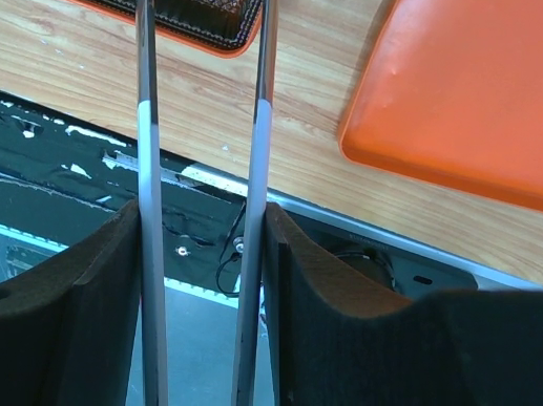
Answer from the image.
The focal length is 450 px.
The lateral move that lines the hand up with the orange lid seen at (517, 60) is 18.2 cm right.
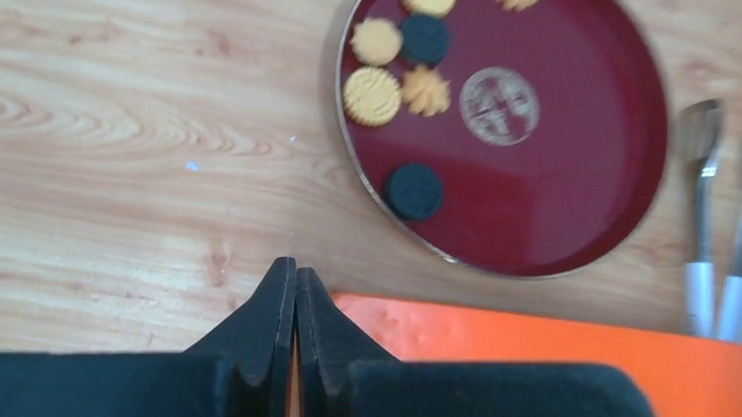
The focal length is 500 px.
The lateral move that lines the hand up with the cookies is 5.7 cm right.
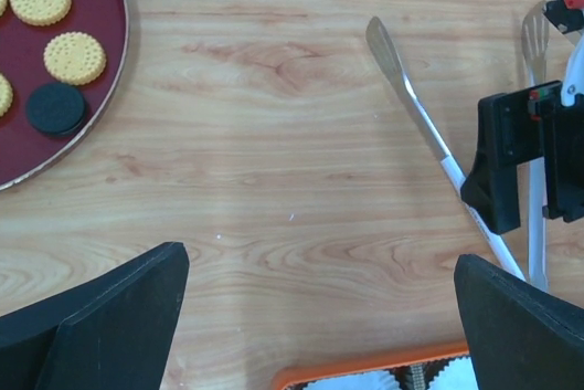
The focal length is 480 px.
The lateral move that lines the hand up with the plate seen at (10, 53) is 27.3 cm left.
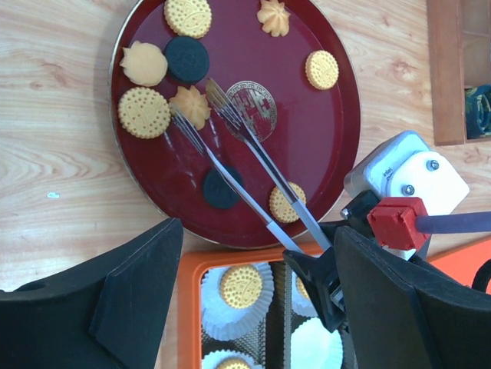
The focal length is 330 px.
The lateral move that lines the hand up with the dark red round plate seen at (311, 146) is 6.3 cm right.
